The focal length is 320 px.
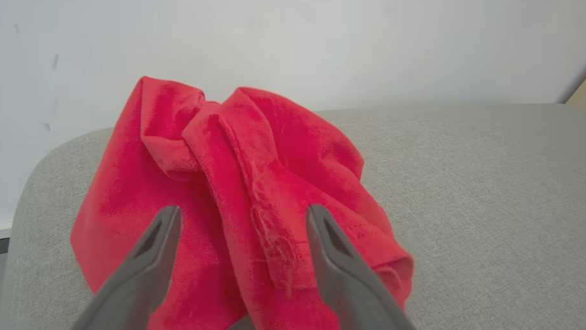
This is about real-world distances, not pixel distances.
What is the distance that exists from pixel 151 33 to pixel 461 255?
0.402 metres

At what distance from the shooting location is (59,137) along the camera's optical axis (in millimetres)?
410

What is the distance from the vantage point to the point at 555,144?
40.2 centimetres

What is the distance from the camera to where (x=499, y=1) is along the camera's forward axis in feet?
1.832

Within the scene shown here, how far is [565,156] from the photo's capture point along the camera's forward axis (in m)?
0.381

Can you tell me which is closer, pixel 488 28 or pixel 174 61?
pixel 174 61

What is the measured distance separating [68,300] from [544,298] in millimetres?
298

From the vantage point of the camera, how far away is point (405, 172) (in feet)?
0.936

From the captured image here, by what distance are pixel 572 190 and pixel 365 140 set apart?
0.204 metres

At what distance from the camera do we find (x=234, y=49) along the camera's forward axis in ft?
1.449

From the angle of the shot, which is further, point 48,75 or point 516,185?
point 48,75

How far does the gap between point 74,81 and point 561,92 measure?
1001 mm

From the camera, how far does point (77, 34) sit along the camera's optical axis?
1.158 feet

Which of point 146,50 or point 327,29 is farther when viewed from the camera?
point 327,29

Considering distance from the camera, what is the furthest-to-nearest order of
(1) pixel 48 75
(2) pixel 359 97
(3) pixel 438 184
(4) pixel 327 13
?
(2) pixel 359 97 → (4) pixel 327 13 → (1) pixel 48 75 → (3) pixel 438 184

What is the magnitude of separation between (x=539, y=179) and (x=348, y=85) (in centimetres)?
31.1

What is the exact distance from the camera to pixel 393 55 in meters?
0.549

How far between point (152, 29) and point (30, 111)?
0.635ft

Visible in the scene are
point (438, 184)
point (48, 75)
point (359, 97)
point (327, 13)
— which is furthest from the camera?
point (359, 97)

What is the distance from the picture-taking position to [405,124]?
1.198 feet

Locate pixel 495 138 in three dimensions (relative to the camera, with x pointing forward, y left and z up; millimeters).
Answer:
(381, -228, 28)

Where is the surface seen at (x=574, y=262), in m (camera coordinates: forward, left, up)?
(0.237, -0.207, -0.072)

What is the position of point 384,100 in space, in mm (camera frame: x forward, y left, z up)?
(605, -164, 115)
